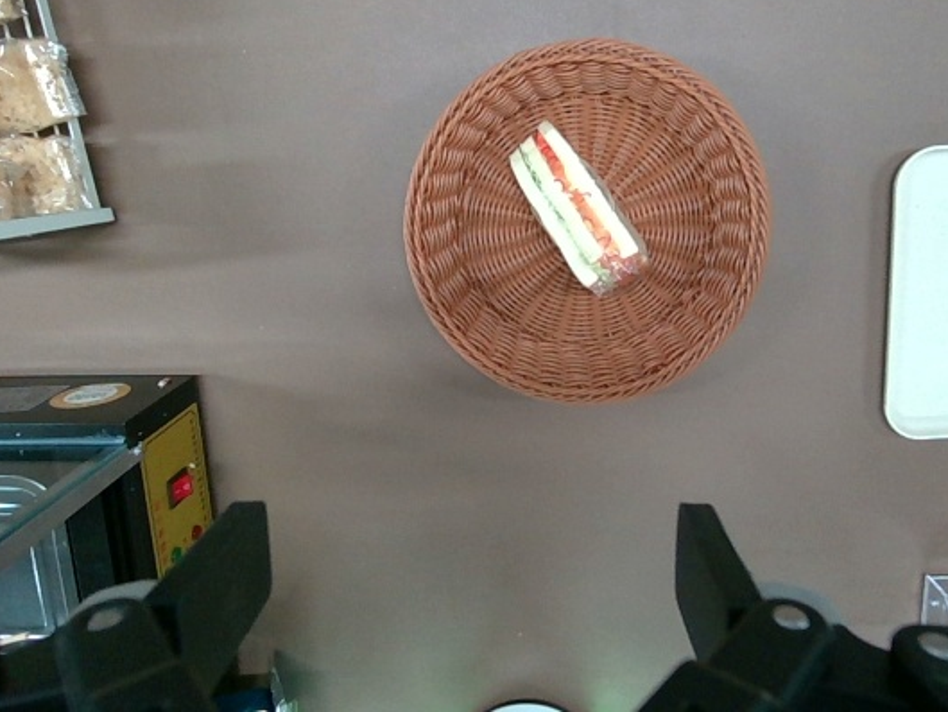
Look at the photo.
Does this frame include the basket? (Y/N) Y
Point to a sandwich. (577,207)
